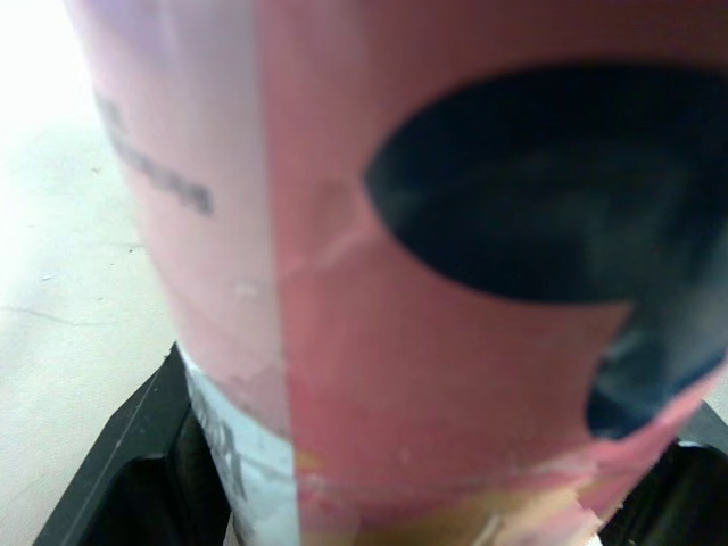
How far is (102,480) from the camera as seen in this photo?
0.057 m

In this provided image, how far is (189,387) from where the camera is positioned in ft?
0.215

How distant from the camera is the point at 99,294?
12.4cm

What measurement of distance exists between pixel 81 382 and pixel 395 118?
4.00 inches

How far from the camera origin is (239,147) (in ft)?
0.156

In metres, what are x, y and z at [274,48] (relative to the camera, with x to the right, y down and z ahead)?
(-0.009, -0.022, 0.043)

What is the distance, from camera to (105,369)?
10.7cm

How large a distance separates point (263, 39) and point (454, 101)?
0.020 m

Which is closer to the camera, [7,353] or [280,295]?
[280,295]

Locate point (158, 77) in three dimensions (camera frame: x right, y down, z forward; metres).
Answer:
(-0.023, -0.022, 0.050)

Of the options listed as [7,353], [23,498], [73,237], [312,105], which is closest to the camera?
[312,105]

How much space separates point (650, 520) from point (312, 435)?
0.052 meters

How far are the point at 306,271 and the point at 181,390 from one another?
1.27 inches

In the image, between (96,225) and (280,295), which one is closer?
(280,295)

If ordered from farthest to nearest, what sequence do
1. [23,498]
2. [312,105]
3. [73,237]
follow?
[73,237] > [23,498] > [312,105]

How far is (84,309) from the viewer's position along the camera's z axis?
0.394ft

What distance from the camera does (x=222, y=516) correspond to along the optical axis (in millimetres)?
70

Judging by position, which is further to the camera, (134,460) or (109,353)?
(109,353)

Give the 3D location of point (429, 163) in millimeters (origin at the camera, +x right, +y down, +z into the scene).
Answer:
(6, -11, 46)

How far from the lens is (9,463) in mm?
91

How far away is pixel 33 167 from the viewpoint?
16.9cm

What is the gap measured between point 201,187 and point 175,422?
0.034 m

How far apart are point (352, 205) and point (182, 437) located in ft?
0.134
